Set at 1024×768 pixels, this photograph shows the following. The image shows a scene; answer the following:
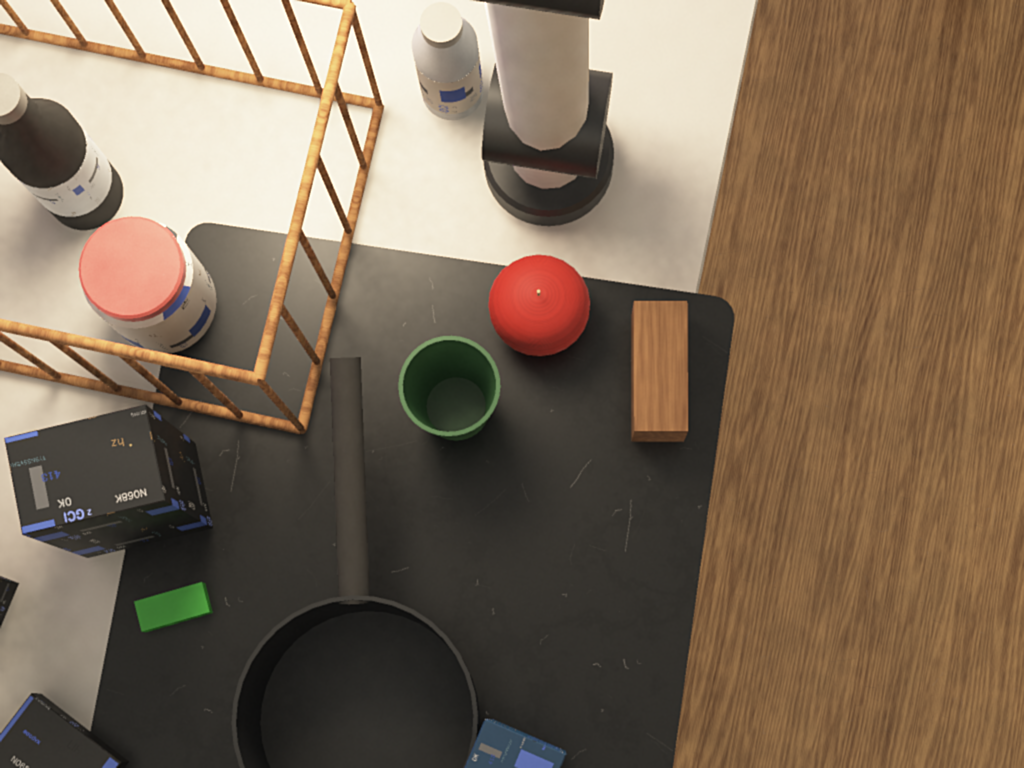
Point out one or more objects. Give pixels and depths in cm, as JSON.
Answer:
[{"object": "block", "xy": [173, 607], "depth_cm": 137.7}, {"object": "jar", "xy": [147, 284], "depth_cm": 131.3}]

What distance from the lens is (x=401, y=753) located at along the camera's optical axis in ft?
4.469

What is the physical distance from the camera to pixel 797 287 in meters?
2.097

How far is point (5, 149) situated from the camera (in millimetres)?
1288

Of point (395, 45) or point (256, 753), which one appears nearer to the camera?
point (256, 753)

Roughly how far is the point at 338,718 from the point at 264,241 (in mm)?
370

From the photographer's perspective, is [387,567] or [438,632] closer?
[438,632]

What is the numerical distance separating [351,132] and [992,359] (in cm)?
99.2

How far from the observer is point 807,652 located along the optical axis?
2.023 meters

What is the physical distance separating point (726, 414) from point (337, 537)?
0.857 m

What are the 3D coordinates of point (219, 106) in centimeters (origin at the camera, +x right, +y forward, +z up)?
(-23.0, 146.1, 21.9)

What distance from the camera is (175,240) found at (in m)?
1.319

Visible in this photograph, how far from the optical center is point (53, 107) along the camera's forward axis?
1.298 m

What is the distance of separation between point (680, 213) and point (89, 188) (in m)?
0.448

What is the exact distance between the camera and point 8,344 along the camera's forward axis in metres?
1.284

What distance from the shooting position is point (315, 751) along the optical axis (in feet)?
4.475

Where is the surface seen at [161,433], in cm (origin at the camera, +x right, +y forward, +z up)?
(-24.1, 127.5, -3.4)

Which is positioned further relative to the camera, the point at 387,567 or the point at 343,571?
the point at 387,567
